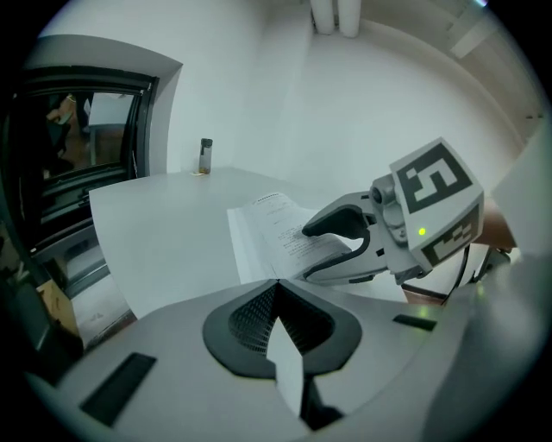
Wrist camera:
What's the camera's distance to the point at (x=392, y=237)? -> 9.4 centimetres
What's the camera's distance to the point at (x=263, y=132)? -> 91.2 centimetres
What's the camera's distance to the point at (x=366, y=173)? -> 80.7 centimetres
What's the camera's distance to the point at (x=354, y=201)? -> 15.1 centimetres
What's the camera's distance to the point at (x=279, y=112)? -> 83.0 centimetres
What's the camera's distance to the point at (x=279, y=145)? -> 91.7 centimetres
